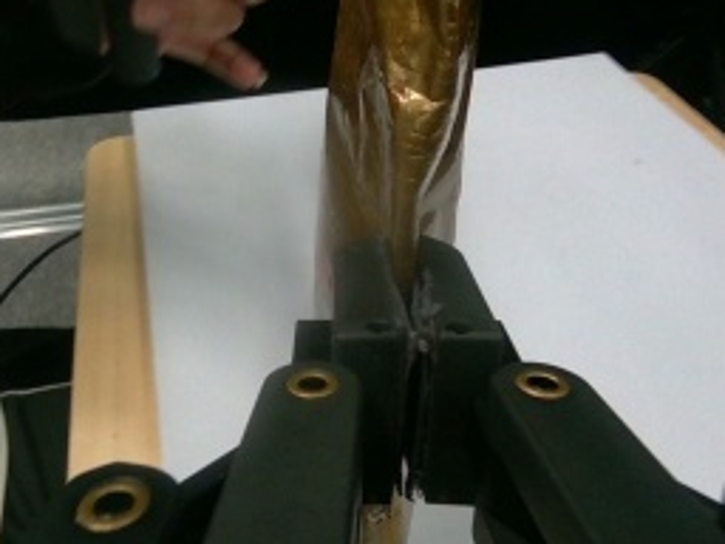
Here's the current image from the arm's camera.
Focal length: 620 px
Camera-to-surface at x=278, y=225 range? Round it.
~47 cm
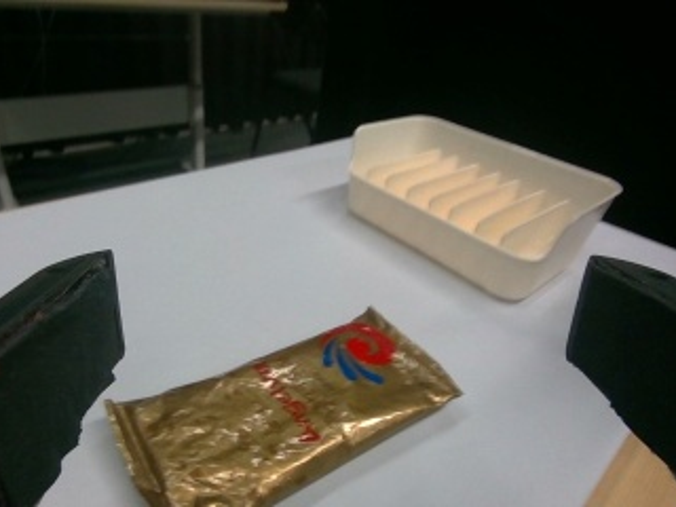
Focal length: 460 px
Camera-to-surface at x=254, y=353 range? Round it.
~32 cm
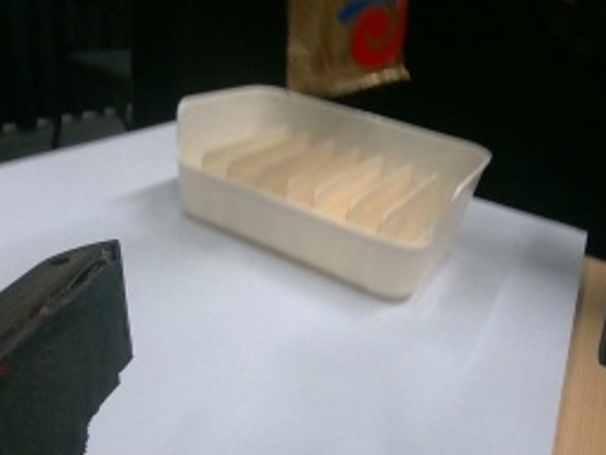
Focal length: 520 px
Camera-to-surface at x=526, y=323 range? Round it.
~37 cm
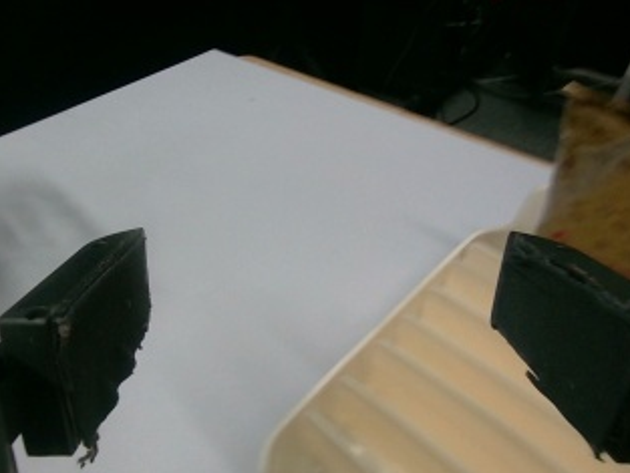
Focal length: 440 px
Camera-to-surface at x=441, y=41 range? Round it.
~164 cm
